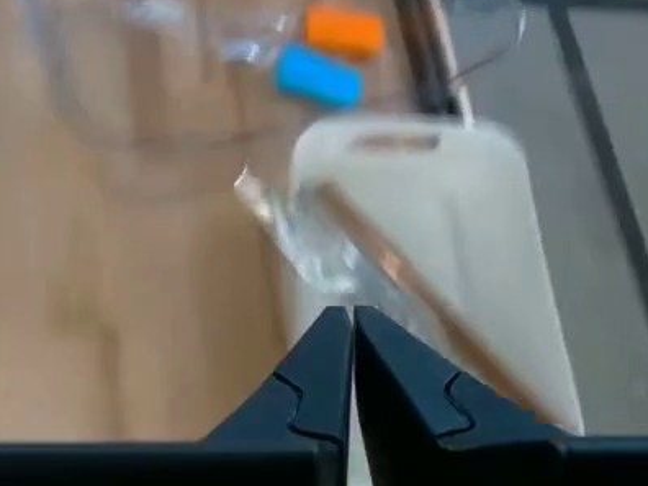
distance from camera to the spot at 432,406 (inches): 3
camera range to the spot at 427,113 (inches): 16
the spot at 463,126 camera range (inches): 12
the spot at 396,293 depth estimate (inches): 13
